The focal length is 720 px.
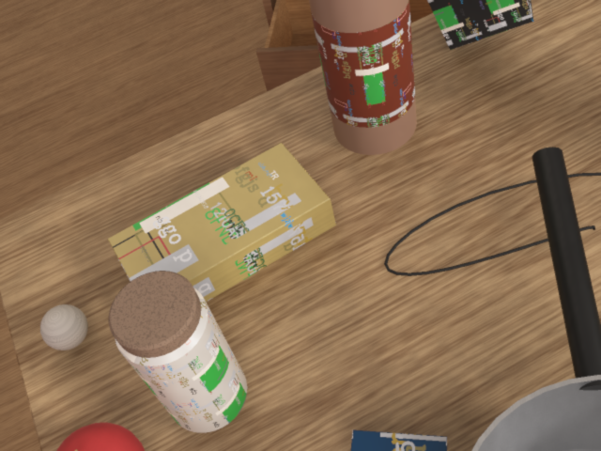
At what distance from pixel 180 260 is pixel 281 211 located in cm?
10.1

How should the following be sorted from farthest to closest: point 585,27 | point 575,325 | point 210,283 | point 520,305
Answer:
1. point 585,27
2. point 210,283
3. point 520,305
4. point 575,325

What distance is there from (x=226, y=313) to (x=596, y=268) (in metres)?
0.33

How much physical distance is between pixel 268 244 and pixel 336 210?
0.09m

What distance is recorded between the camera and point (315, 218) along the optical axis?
0.67 m

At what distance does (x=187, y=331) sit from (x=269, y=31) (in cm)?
102.2

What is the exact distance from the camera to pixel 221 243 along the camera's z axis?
64.8 centimetres

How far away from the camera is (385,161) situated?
72.9cm

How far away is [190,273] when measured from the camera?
2.078ft

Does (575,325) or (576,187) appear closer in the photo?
(575,325)

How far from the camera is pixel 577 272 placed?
47.2cm

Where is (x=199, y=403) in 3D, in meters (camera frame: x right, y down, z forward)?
(-0.076, 0.133, 0.539)

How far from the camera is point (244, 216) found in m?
0.66

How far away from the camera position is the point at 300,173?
0.68 m

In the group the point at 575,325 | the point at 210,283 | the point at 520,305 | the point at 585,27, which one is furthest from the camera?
the point at 585,27

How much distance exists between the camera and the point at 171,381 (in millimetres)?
505

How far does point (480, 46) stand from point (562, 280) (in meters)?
0.41

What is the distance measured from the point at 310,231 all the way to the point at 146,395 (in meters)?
0.21

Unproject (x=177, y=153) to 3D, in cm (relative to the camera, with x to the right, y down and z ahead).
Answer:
(-13.4, -7.9, 78.7)

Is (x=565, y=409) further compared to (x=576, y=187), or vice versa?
(x=576, y=187)

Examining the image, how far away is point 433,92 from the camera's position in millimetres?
776

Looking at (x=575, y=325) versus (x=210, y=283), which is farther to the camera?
(x=210, y=283)

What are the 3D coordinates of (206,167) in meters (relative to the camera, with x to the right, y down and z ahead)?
(-0.101, -0.062, 0.767)
